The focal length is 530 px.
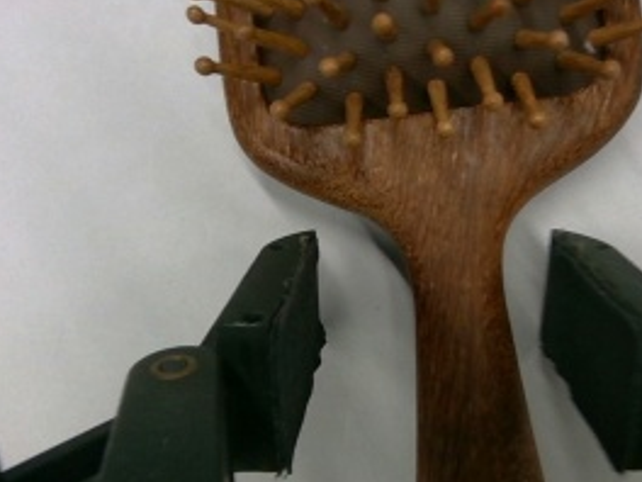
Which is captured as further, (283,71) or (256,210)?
(256,210)

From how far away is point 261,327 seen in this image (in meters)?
0.068

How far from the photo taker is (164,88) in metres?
0.124

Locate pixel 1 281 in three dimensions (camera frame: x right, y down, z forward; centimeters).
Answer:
(-7.0, 0.9, 12.7)

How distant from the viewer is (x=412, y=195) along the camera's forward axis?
9.7cm

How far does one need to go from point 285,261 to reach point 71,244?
0.206ft

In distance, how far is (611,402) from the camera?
0.068m

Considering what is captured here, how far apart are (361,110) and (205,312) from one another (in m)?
0.055

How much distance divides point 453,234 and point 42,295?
0.091m

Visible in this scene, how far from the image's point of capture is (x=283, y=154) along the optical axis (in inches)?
4.05

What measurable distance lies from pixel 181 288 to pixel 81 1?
72 mm

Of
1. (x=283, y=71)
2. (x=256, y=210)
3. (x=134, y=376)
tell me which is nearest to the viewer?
(x=134, y=376)

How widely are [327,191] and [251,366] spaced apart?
0.042 metres

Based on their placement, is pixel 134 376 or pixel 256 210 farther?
pixel 256 210

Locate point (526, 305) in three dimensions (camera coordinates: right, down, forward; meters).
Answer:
(0.042, 0.013, 0.105)

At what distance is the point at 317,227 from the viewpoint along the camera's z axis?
11.5 centimetres

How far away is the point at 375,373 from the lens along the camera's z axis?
0.358 feet

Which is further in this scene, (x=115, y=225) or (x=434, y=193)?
(x=115, y=225)

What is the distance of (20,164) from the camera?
5.07 inches

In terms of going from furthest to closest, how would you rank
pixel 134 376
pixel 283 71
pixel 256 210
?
pixel 256 210, pixel 283 71, pixel 134 376

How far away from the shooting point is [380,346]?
11.0cm

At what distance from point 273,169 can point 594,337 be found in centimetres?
6.4

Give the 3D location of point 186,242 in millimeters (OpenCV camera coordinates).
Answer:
(-29, 0, 120)
